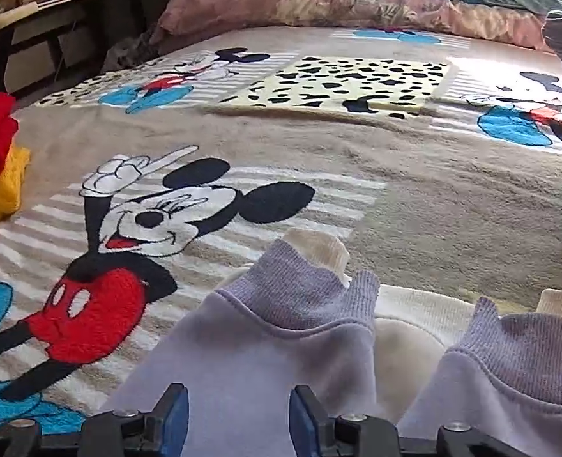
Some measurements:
Query: Roughly how far is the spot at column 123, row 252 from the spot at column 559, row 43 in the actual scene?
Result: 33 centimetres
Query: quick q: the spot at column 400, row 68 farther from cam than the spot at column 425, row 429?
Result: Yep
Query: Based on this photo, what's the distance between the spot at column 496, row 277 and the spot at column 82, row 411?
Result: 25 centimetres
Query: 14 centimetres — is the spot at column 82, row 411 closer than that to the camera?
Result: Nope
Query: Out of the spot at column 496, row 277 and the spot at column 398, row 25, which one is the farther away?
Result: The spot at column 398, row 25
Query: What is the Euclidean distance between the spot at column 398, row 25 and the spot at column 425, row 429?
Result: 100 centimetres
Query: What's the distance to the spot at column 123, row 252 from the camera position?
Result: 32 centimetres
Query: I want to know how far the spot at column 559, row 43 is from the camera.
Result: 26 centimetres
